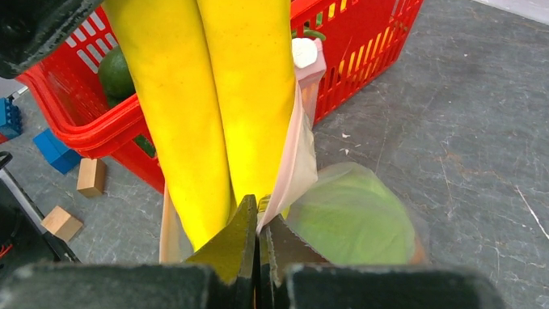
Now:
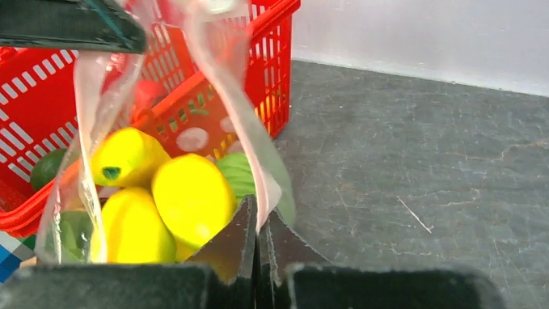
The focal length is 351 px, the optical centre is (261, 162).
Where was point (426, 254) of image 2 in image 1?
[538, 265]
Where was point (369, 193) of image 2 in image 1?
[481, 173]
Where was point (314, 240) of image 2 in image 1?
[400, 213]
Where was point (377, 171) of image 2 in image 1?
[496, 148]
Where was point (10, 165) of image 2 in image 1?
[78, 51]
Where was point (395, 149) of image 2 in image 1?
[527, 125]
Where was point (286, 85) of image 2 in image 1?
[413, 16]
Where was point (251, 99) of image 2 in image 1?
[370, 27]
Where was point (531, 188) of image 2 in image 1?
out of view
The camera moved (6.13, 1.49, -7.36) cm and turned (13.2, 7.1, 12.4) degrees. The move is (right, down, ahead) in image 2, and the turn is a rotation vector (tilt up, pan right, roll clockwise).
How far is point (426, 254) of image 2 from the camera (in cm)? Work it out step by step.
Match in image 1: (538, 265)
Lens distortion: small
With the camera's turn undone = (538, 265) rotated by (-13.2, -7.1, -12.4) degrees = (514, 287)
Shift in x = 514 - 426 = 88 px
Pixels from centre = 514 - 261 = 253 px
Depth = (focal length × move right - pixels from centre × move ahead) / shift = (351 × 6.13 - 253 × (-7.36)) / 88 = (2151.63 - (-1862.08)) / 88 = 4013.71 / 88 = 45.6 cm
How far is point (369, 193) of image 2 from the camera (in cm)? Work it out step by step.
Match in image 1: (481, 173)
Lens distortion: small
With the camera's turn undone = (481, 173) rotated by (-13.2, -7.1, -12.4) degrees = (434, 210)
Shift in x = 434 - 369 = 65 px
Pixels from centre = 434 - 261 = 173 px
Depth = (focal length × move right - pixels from centre × move ahead) / shift = (351 × 6.13 - 173 × (-7.36)) / 65 = (2151.63 - (-1273.28)) / 65 = 3424.91 / 65 = 52.7 cm
